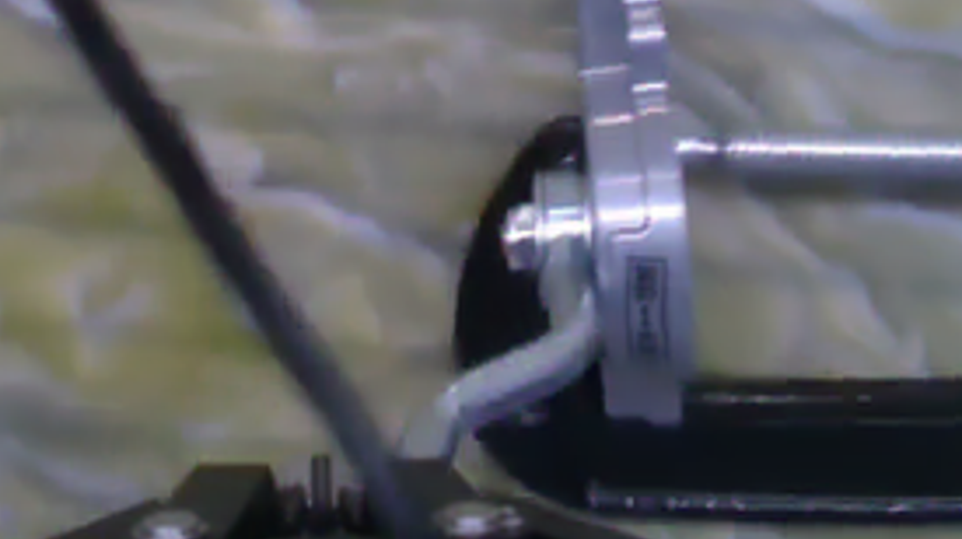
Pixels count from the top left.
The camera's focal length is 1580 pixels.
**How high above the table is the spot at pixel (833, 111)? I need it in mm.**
Its height is 0 millimeters.

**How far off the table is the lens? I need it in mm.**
The camera is at 422 millimeters.

